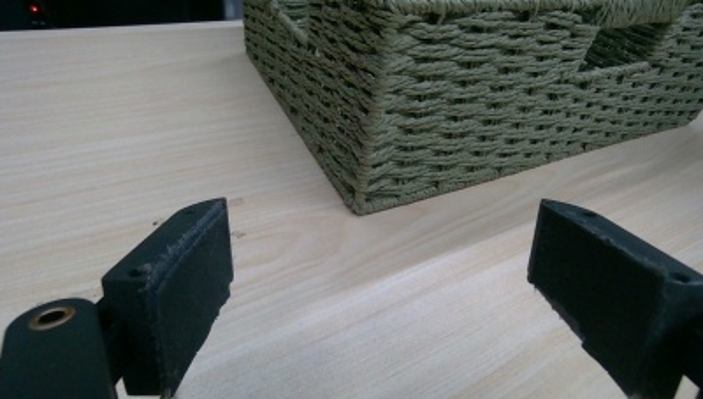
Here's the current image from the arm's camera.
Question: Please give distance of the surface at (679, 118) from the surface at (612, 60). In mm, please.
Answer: Close to 82 millimetres.

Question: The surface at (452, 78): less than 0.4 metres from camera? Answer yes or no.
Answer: yes

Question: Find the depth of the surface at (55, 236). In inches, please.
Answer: Somewhere near 7.9 inches.

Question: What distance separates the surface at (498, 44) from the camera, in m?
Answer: I'd say 0.202 metres.

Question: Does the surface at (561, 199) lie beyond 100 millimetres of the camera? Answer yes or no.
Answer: yes

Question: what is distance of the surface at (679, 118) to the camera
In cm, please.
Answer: Around 36.0 centimetres.

